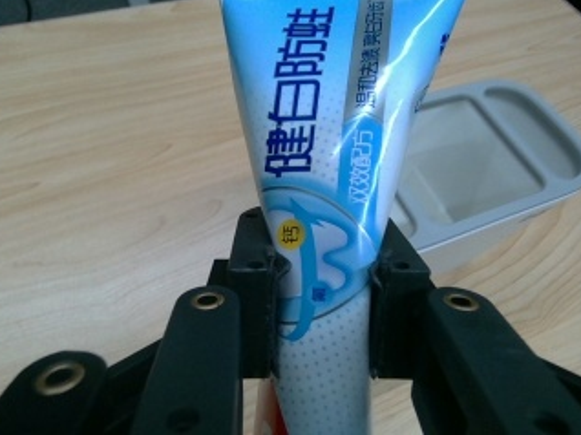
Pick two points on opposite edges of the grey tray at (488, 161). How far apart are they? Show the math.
Real size: about 7.7 cm
Opposite edges: (435, 92), (516, 223)
Size in pixels = sqrt((516 - 435)^2 + (223 - 92)^2) = 154 px
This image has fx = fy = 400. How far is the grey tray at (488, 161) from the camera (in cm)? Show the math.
Depth = focal length * real size / size in pixels = 400 * 7.7 / 154 = 20.0 cm
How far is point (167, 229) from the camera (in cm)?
27.8
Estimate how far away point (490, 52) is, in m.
0.421
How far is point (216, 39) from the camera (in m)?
0.378
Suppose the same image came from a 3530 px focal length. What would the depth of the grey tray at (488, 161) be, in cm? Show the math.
Depth = focal length * real size / size in pixels = 3530 * 7.7 / 154 = 176.5 cm
